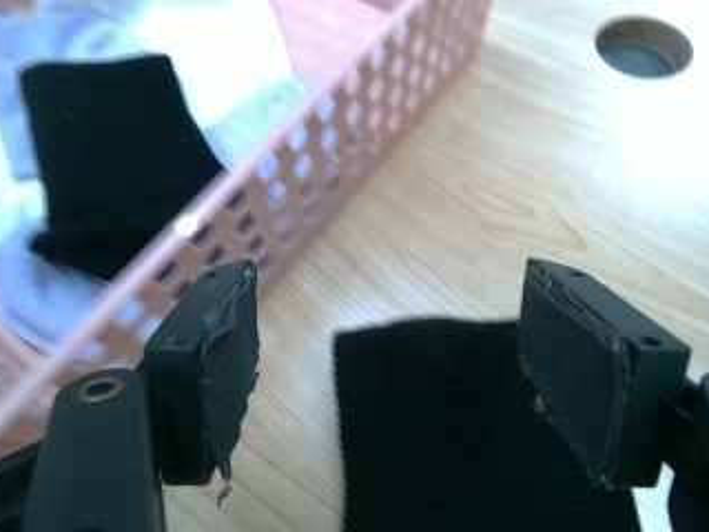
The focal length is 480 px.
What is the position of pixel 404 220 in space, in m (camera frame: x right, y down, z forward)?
(0.023, -0.021, 0.221)

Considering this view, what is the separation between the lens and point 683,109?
0.791 feet

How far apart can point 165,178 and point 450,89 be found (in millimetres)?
152

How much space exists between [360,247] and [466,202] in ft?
0.178

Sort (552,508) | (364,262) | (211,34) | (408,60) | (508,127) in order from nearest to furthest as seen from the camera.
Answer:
(552,508)
(408,60)
(364,262)
(508,127)
(211,34)

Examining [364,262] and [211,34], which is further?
[211,34]

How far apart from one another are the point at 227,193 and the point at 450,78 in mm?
166

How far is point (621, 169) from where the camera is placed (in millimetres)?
228

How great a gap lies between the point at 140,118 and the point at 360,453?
6.84 inches

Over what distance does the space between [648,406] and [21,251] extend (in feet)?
0.741

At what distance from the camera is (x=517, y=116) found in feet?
0.803

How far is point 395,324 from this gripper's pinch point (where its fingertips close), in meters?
0.080

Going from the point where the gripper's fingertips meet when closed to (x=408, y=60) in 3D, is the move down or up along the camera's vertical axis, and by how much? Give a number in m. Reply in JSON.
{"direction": "up", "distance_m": 0.088}

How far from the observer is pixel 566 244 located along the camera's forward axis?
8.35 inches

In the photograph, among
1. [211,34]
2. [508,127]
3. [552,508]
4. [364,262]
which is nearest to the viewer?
[552,508]

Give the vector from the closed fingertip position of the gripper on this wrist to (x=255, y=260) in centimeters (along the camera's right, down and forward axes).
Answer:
(-4.4, -0.8, 6.9)

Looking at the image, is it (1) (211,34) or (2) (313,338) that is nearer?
(2) (313,338)

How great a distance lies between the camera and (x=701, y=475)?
62mm

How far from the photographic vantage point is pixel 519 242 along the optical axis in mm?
214

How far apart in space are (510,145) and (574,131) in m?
0.033

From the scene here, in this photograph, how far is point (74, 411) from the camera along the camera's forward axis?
0.199ft

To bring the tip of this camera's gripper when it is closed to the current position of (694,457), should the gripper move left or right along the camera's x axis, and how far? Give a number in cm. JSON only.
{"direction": "right", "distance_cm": 3.8}

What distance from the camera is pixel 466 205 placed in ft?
0.732

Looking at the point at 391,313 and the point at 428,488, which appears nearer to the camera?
the point at 428,488

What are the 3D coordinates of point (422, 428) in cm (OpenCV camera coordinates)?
(2.4, 5.9, 17.4)

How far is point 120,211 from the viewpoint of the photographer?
18.4cm

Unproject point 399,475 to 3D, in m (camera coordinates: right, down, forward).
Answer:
(0.016, 0.074, 0.170)
